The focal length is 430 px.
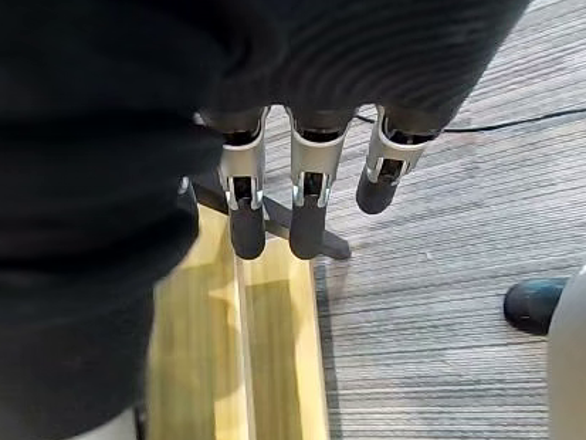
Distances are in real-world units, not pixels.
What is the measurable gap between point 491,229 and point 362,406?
282mm

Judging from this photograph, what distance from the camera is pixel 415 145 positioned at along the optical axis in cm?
12.1

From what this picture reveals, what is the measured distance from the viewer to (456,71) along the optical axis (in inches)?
2.93

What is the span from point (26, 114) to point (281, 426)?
523 mm

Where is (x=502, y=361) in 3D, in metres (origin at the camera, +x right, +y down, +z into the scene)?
(0.247, 0.167, 0.499)

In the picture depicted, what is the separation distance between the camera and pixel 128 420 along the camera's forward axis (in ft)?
0.20

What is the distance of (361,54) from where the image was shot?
0.214 ft

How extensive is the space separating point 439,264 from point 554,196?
14.8 cm

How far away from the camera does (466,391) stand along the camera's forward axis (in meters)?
0.51

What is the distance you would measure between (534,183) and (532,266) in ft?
0.32

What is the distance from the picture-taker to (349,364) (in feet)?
1.89

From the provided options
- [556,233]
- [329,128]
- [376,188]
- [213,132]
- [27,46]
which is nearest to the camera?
[27,46]

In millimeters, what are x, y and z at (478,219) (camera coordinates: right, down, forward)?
(229, 0, 539)

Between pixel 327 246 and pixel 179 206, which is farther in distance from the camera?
pixel 327 246

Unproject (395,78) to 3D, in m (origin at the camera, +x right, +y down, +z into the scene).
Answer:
(0.017, -0.023, 0.073)

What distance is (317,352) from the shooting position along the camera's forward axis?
0.51 m

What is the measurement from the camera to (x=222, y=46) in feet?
0.17

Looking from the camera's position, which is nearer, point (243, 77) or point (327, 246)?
point (243, 77)

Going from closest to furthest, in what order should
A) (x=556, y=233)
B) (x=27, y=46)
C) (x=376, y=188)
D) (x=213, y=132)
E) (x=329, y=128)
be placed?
1. (x=27, y=46)
2. (x=213, y=132)
3. (x=329, y=128)
4. (x=376, y=188)
5. (x=556, y=233)

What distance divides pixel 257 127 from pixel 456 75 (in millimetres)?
50

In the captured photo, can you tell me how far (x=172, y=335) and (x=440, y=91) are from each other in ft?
1.09

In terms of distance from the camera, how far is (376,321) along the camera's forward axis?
1.870 feet
